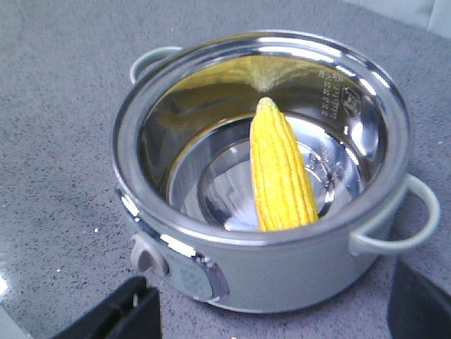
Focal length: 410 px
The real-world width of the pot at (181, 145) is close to 9 inches.
